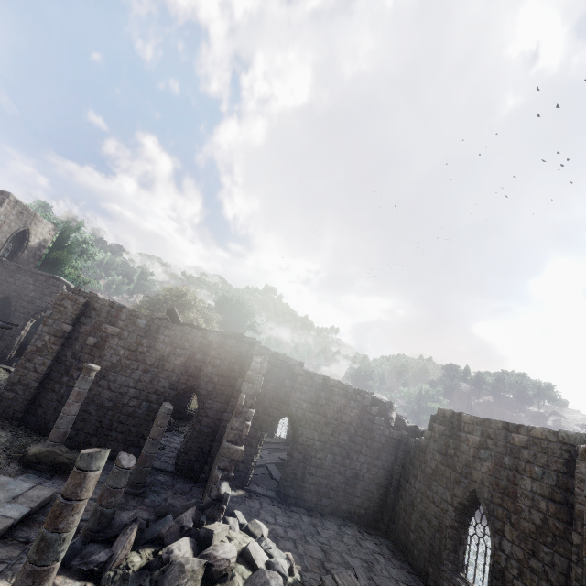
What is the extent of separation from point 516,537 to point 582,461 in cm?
347

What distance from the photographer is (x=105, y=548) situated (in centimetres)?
756

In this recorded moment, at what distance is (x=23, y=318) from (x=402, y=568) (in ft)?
87.8

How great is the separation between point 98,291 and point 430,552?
59.5 meters

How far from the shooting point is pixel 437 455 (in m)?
13.7

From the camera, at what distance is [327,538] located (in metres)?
12.8

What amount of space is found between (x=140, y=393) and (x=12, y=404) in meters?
5.40

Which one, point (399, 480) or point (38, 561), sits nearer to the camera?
point (38, 561)

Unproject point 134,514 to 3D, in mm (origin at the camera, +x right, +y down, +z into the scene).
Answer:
(-4782, 6657, 8820)

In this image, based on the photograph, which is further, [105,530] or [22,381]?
[22,381]

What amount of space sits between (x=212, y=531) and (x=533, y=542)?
9595mm

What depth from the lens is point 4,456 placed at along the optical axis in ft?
35.8

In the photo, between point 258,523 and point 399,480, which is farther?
point 399,480

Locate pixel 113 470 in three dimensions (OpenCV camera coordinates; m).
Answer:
(-5.20, 5.15, 8.52)

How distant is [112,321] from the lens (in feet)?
50.3

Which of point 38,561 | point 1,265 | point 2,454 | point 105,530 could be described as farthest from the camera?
point 1,265

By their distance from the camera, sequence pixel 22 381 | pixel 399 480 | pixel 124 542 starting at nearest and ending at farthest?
pixel 124 542, pixel 22 381, pixel 399 480

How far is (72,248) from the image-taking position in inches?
1047

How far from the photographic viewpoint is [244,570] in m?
7.95

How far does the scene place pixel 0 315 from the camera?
74.0 ft

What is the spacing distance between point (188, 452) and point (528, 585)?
13.5m

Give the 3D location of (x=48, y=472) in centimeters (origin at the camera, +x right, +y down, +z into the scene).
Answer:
(-917, 673, 1102)

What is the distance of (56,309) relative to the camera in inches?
575
